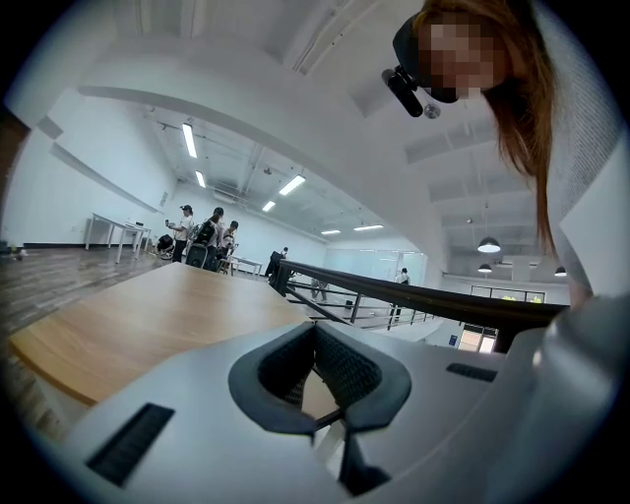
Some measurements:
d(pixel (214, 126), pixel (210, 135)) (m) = 0.39
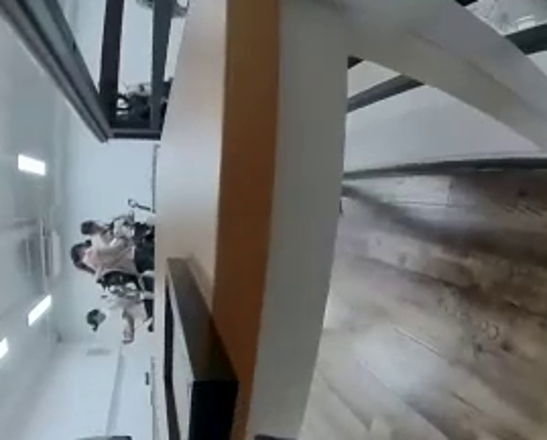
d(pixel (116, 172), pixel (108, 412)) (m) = 4.33
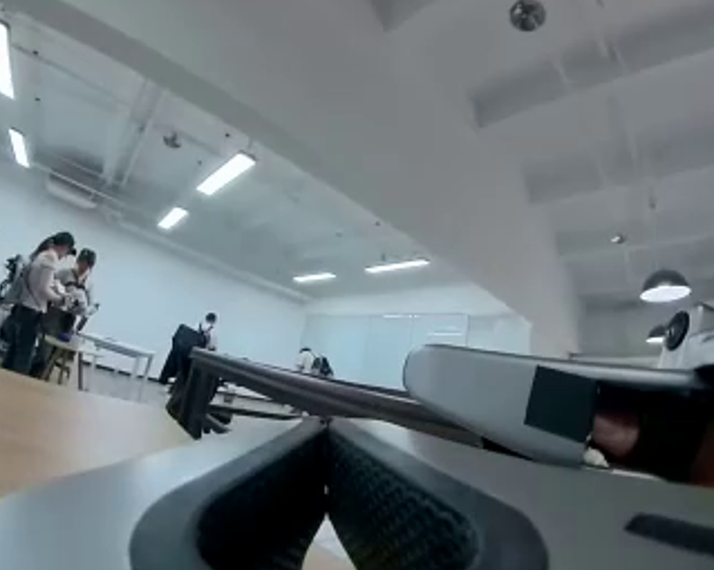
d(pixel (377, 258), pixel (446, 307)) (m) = 1.50
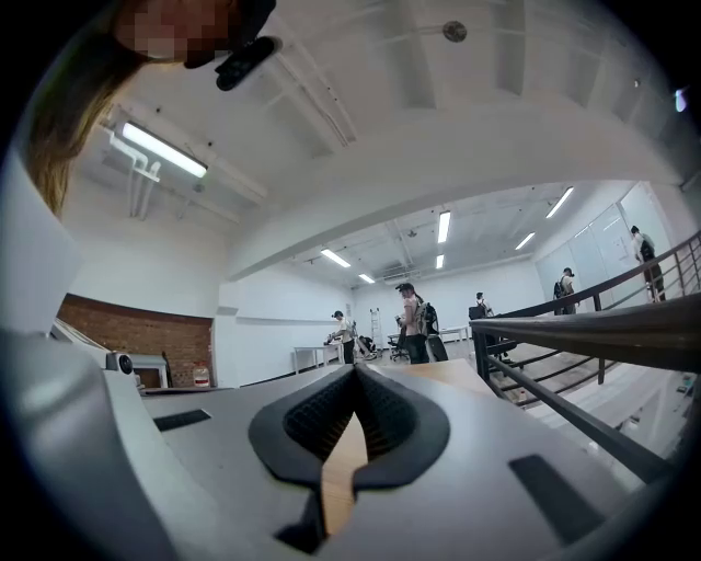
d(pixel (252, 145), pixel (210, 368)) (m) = 3.63
